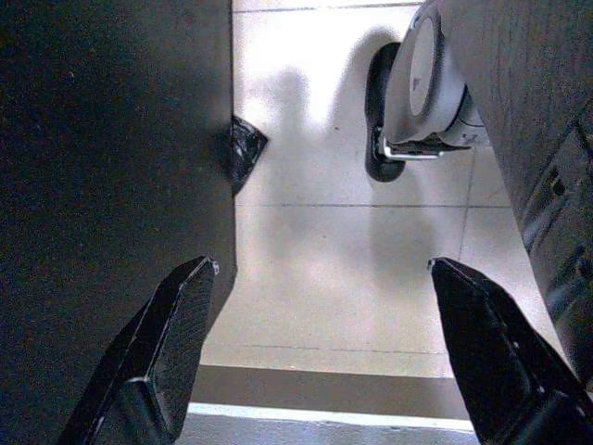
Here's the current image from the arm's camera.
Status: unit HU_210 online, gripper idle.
**Question:** what is distance of the pale floor @ (324,241) to the camera
[cm]
**Answer:** 67

**Question:** Where along the depth axis is point (23,50), counting from the camera? [cm]
**Answer:** 20

**Question:** Tell me how far into the scene point (353,318) sits, measured from the camera. [cm]
**Answer:** 72

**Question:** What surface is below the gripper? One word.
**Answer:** Floor

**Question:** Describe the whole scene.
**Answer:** The camera looks down at a pale tiled floor between a large dark surface on the left and a dark grey one on the right. A rounded grey and white object with a black elongated part stands near the top, and a small piece of shiny black material sticks out at the left. Two black gripper fingers reach in from the bottom corners.

**Question:** what is distance of point (359,188) to the camera
[cm]
**Answer:** 63

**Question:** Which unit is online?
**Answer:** Unit HU_210

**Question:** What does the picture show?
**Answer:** A gripper's two black fingers are above a pale tiled floor, with dark surfaces on both sides and a grey and white object near the top.

